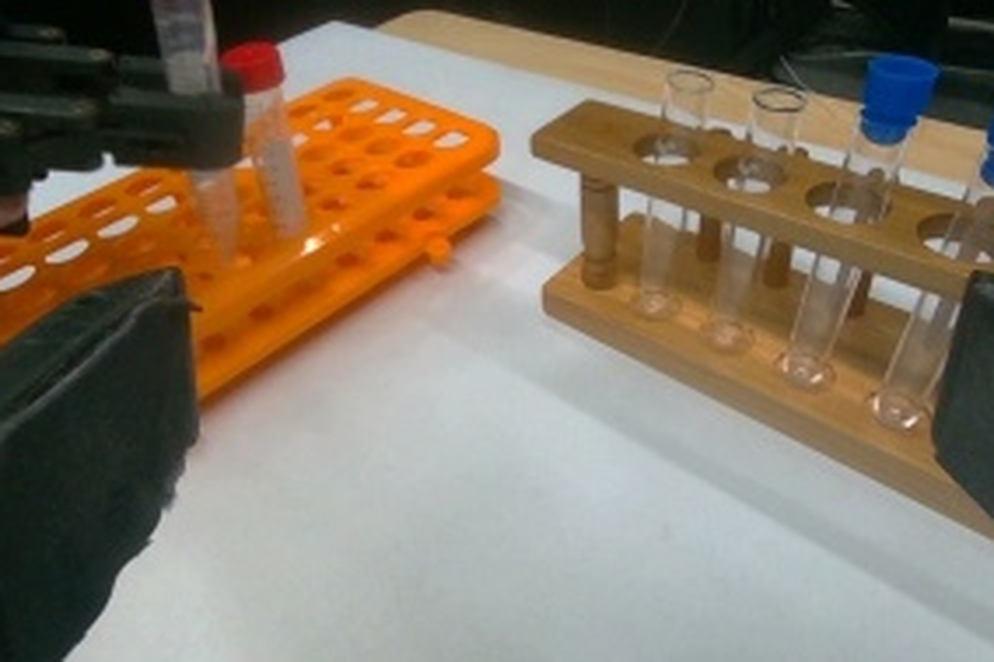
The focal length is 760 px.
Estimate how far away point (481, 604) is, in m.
0.223
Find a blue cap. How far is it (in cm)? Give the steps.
Location: (901, 75)
Opposite edges: (891, 140), (905, 57)
Size in pixels = √((905 - 891)² + (140 - 57)²) = 84 px
Actual size ≈ 2.1 cm
Depth = focal length × actual size / size in pixels = 760 × 2.1 / 84 = 19.0 cm
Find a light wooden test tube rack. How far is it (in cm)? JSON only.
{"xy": [593, 141], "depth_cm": 26.2}
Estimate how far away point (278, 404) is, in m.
0.297
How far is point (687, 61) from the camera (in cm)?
166.1
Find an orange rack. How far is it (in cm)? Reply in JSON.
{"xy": [397, 159], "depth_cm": 34.5}
